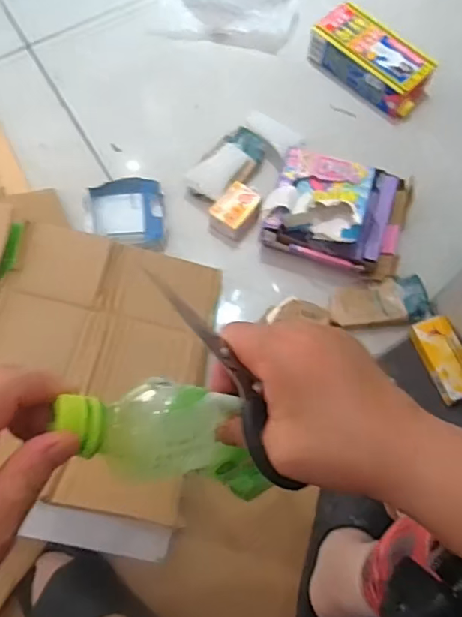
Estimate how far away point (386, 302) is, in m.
0.756
